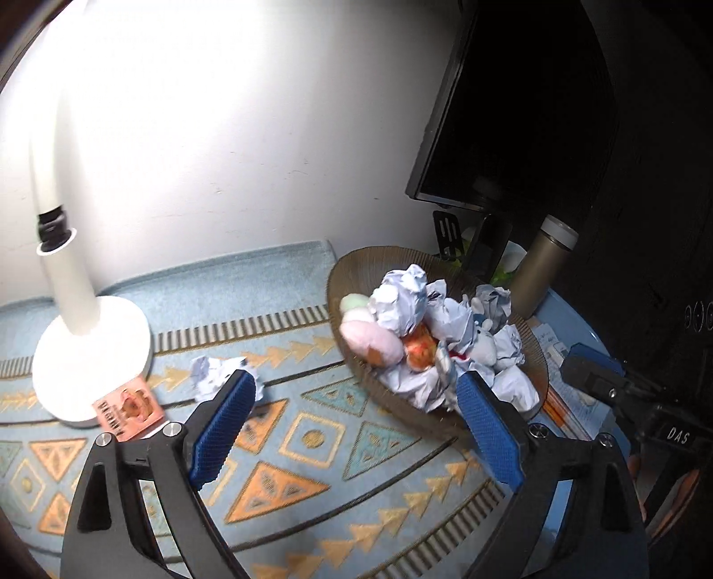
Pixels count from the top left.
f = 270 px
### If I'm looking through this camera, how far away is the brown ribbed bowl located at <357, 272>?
It's 32.5 centimetres away.

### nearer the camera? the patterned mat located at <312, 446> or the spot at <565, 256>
The patterned mat located at <312, 446>, it seems.

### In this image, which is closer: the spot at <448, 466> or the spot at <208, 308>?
The spot at <448, 466> is closest.

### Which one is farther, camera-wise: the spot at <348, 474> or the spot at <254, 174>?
the spot at <254, 174>

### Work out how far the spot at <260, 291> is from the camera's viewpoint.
About 32.8 centimetres from the camera.

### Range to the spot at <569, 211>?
Depth: 37.6 centimetres.

